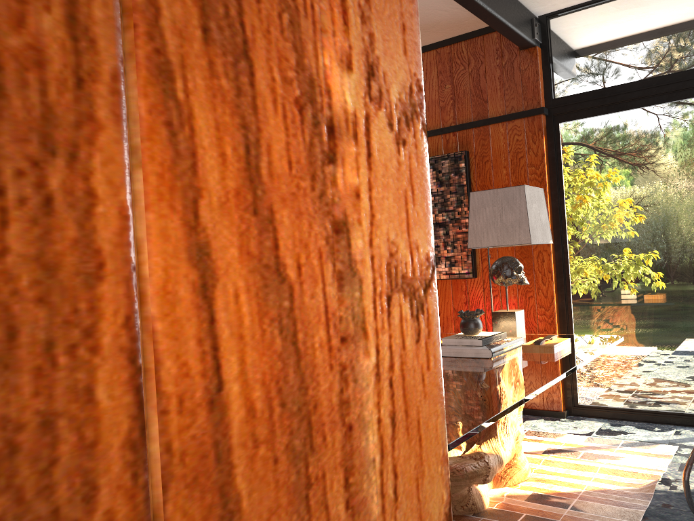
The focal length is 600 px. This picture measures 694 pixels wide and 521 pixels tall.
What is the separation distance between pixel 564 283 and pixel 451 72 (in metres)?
1.64

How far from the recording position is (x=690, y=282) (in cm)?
344

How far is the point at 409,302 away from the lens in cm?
25

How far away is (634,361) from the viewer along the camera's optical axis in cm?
363

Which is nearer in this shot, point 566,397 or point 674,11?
point 674,11

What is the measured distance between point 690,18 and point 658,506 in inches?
104

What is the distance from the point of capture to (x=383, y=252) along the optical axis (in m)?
0.23

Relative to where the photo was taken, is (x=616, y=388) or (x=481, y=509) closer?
(x=481, y=509)

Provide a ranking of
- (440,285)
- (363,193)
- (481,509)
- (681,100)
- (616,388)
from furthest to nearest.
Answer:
1. (440,285)
2. (616,388)
3. (681,100)
4. (481,509)
5. (363,193)

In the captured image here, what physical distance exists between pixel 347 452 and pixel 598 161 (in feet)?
12.8

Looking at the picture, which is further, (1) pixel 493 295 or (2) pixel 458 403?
(1) pixel 493 295

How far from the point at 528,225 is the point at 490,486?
1.18 metres

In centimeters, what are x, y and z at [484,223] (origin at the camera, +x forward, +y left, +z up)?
(288, -66, 18)

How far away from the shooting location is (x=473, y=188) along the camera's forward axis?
4116 mm

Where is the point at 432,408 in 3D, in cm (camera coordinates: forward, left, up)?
(25, -4, -6)

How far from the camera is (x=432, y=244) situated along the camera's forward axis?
26cm

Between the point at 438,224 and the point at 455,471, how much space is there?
2262 millimetres

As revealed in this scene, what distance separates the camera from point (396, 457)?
230 mm

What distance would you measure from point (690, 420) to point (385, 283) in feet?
12.7

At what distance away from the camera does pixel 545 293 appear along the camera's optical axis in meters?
3.85

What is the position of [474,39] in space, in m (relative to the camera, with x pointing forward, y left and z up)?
(4.08, -0.86, 1.50)

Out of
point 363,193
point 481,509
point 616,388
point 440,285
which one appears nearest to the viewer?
point 363,193

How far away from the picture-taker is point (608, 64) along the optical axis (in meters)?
3.66
